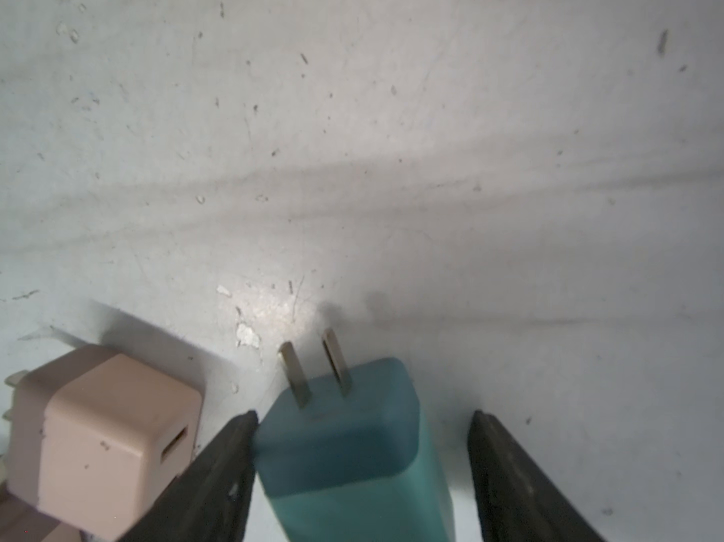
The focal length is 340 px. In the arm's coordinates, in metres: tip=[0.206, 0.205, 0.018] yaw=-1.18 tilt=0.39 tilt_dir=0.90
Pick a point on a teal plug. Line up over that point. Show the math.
Teal plug: pixel (344, 453)
Going straight down, the gripper lands at: (366, 434)
Offset right in the image ~ -0.001 m
Offset up in the image ~ 0.010 m, ignoring height (the point only appears below the landing spot because of the viewpoint)
Image right, in the arm's axes = (cos(yaw), sin(yaw)) = (cos(-1.18), sin(-1.18)) = (0.381, -0.925)
Image up, in the arm's axes = (-sin(yaw), cos(yaw)) = (0.925, 0.381)
Move = offset right * image right + offset up * image up = -0.001 * (0.381, -0.925) + 0.010 * (0.925, 0.381) = (0.009, 0.005) m
Goal = tip + move = (0.206, 0.205) + (0.009, 0.005) = (0.215, 0.210) m
Distance to move = sqrt(0.009**2 + 0.005**2) = 0.010 m
Lined up before moving (within 0.02 m)? 0.010 < 0.02, so yes
